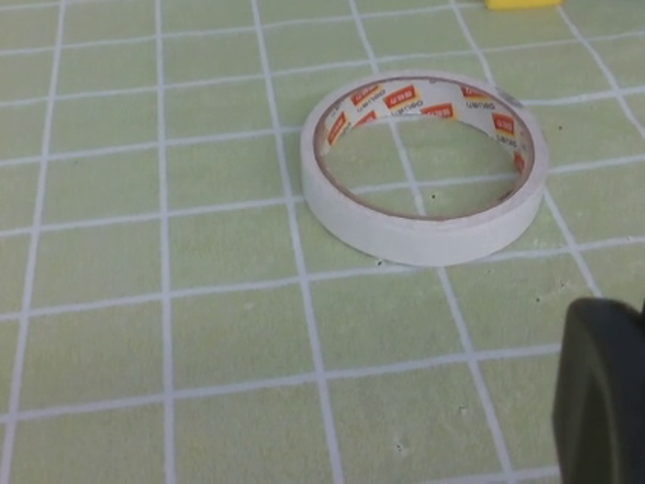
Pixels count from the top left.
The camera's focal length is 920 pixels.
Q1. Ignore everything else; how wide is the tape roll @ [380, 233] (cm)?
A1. 9 centimetres

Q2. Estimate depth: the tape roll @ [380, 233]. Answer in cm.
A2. 34 centimetres

